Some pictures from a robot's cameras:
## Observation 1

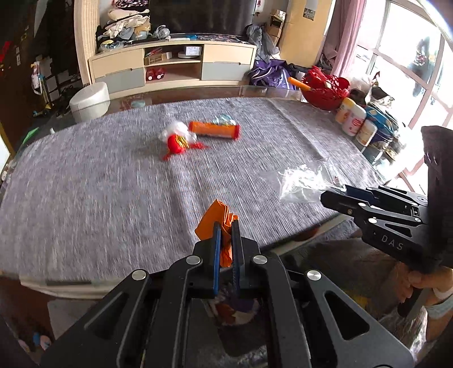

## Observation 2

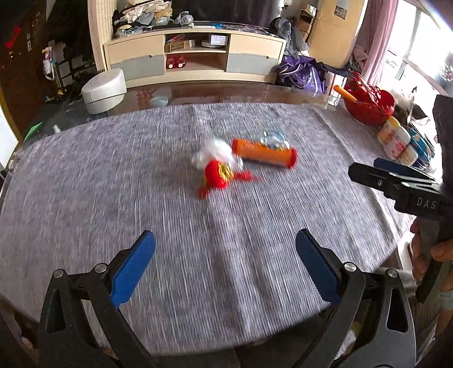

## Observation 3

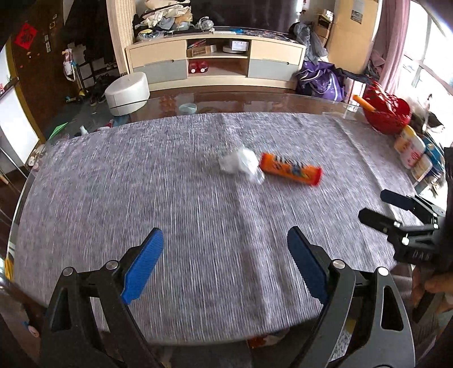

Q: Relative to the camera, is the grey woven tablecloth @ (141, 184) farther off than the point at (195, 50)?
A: no
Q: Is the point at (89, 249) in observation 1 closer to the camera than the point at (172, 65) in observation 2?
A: yes
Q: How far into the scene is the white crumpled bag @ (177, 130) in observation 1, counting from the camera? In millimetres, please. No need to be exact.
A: 292 mm
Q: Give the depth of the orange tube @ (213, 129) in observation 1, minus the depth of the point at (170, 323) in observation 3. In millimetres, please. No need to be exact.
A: 178 mm
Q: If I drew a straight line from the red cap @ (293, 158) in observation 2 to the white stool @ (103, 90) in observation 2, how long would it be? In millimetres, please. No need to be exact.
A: 1112 mm
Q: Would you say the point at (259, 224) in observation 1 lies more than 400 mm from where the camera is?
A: no
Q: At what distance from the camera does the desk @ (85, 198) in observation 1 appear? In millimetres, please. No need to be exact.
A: 209 mm
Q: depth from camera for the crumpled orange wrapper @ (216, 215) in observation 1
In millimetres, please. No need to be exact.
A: 125 mm
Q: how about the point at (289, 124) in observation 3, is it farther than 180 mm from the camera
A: yes
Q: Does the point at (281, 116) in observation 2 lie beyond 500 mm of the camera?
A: no
